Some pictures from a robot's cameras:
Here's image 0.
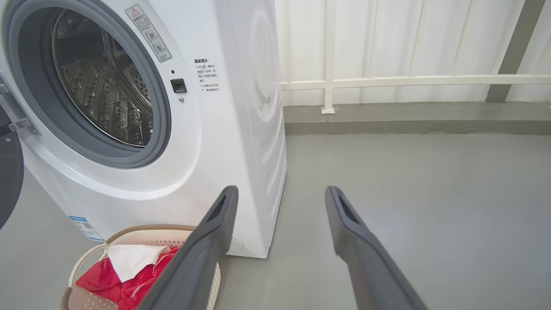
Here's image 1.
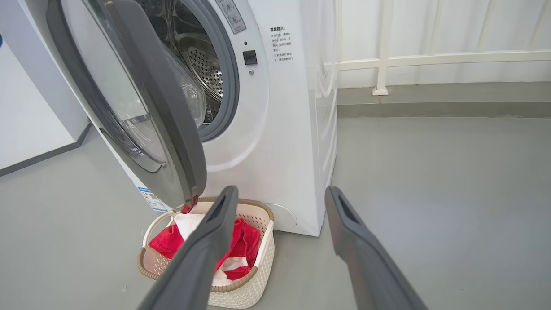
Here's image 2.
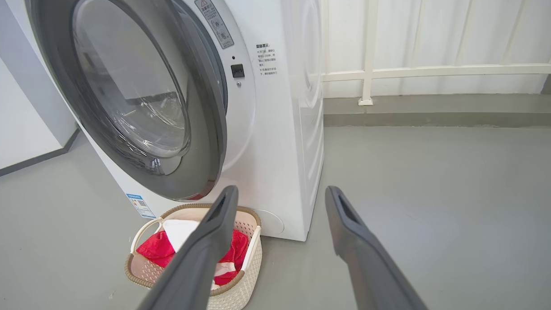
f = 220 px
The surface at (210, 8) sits 36.4 cm from the camera.
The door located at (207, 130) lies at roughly 32.7 cm from the camera.
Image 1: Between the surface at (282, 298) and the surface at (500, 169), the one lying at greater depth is the surface at (500, 169).
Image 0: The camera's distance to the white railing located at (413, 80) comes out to 115.5 cm.
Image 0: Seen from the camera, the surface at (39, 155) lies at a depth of 49.2 cm.
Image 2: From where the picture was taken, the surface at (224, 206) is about 8.6 cm away.
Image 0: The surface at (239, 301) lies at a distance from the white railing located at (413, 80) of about 126.7 cm.
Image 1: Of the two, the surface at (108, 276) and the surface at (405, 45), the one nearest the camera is the surface at (108, 276).
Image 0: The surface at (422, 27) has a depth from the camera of 105.8 cm.
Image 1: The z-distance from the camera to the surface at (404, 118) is 109.5 cm.
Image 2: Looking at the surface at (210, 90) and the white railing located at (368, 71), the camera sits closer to the surface at (210, 90).
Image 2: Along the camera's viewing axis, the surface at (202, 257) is 6.8 cm out.
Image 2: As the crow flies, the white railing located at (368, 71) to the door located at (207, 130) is 109.5 cm.
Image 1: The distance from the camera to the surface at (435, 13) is 99.7 cm.
